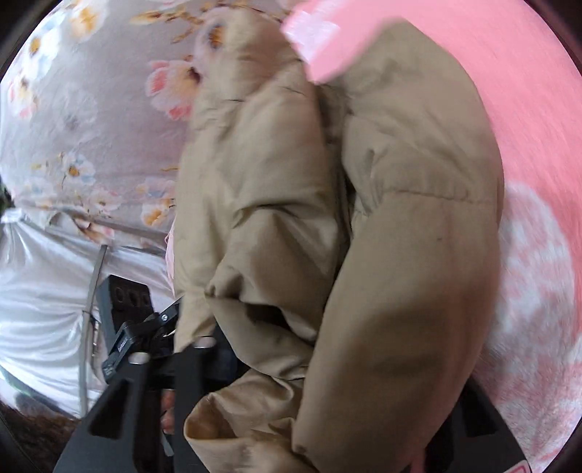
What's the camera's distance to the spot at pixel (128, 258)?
822 mm.
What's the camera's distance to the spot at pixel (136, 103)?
406 mm.
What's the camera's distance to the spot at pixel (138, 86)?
368 mm.
